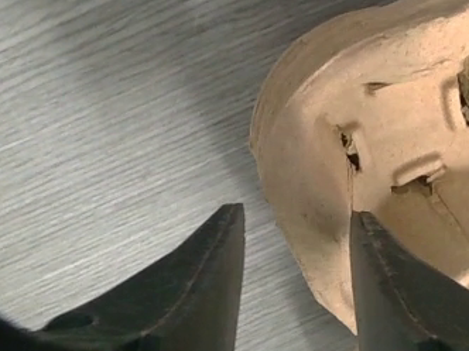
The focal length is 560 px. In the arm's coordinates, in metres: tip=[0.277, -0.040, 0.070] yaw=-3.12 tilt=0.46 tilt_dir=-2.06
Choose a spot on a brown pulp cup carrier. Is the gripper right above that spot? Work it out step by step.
Brown pulp cup carrier: at (454, 112)
Where the gripper would land: (294, 223)
Error right in the picture ≈ 0.054 m
Error up in the picture ≈ 0.019 m
Picture right, in the arm's axes = (cos(yaw), sin(yaw)) = (cos(-3.12), sin(-3.12)) = (-1.000, -0.022)
Picture up, in the arm's axes = (-sin(yaw), cos(yaw)) = (0.022, -1.000)
Move = error right × picture right + error up × picture up = 0.054 × (-1.000, -0.022) + 0.019 × (0.022, -1.000) = (-0.054, -0.020) m
Target = tip + move = (0.277, -0.040) + (-0.054, -0.020) = (0.223, -0.060) m
Length of the move = √((-0.054)² + (-0.020)²) = 0.058 m
Lined up (within 0.02 m)? 0.058 ≥ 0.02, so no
